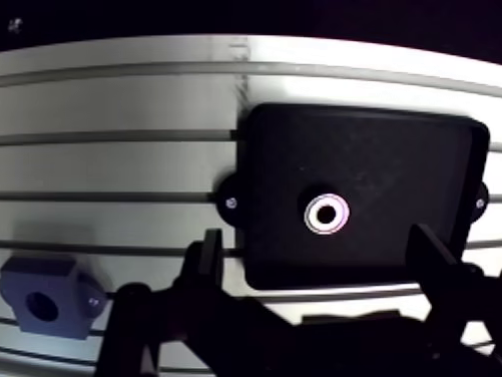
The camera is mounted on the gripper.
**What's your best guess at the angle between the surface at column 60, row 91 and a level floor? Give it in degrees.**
0 degrees

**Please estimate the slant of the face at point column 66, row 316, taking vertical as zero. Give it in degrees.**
89 degrees

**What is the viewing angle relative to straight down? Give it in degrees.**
22 degrees

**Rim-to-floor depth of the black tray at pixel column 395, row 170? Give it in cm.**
1.3 centimeters

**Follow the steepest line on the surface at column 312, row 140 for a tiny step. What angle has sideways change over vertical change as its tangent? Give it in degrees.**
89 degrees

